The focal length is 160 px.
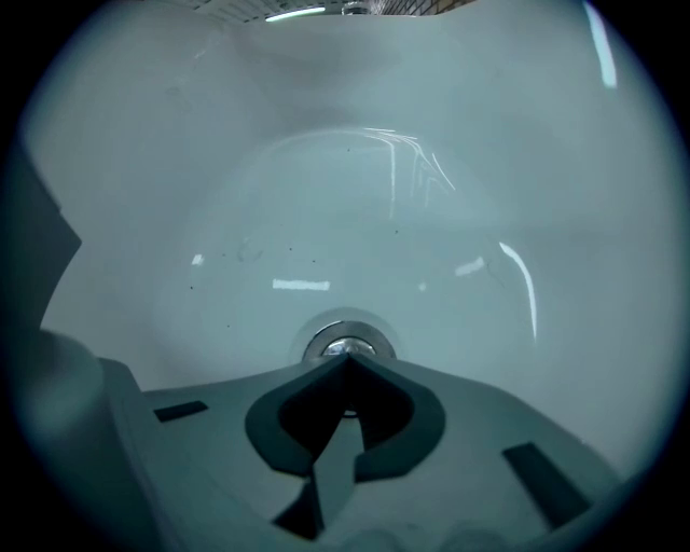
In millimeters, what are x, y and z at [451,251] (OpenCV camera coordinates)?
(149, -33, 208)

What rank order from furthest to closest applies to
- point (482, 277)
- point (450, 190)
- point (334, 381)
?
point (450, 190)
point (482, 277)
point (334, 381)

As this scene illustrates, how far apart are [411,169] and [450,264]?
0.551ft

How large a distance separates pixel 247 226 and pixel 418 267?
250 millimetres

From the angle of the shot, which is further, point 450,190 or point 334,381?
point 450,190

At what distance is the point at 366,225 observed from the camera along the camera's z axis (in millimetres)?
215

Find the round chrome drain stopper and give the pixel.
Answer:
(345,346)

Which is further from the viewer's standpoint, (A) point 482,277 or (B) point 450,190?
(B) point 450,190

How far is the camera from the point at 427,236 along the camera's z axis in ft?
0.695

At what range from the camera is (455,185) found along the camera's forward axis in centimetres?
22.9

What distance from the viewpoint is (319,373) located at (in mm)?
81

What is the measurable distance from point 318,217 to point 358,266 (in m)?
0.089

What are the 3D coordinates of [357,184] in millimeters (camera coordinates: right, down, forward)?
(16, -136, 227)

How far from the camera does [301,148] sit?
240mm

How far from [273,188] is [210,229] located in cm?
12.2

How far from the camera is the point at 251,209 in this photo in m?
0.219

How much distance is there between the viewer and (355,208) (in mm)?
219

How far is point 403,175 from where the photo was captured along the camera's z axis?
0.757 ft
